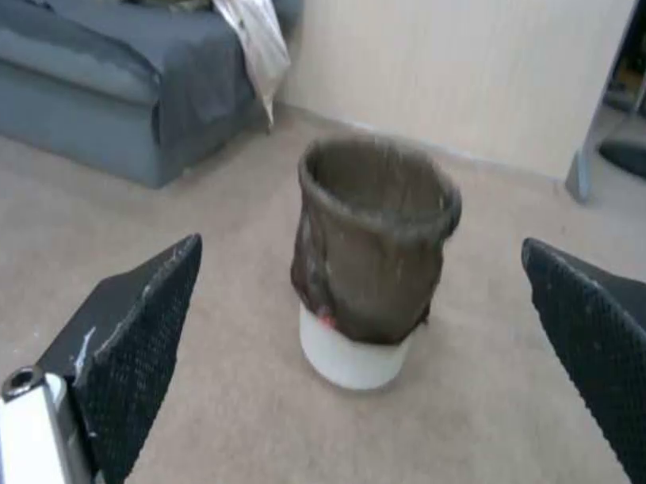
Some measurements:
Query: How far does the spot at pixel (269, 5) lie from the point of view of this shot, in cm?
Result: 121.8 cm
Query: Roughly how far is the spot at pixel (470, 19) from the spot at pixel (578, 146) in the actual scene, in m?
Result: 0.515 m
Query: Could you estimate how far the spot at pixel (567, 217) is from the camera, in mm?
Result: 1213 mm
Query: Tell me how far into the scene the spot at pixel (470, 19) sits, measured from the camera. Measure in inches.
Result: 51.8 in
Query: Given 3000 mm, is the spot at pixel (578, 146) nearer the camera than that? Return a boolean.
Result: true
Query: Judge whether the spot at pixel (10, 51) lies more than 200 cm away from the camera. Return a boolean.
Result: false
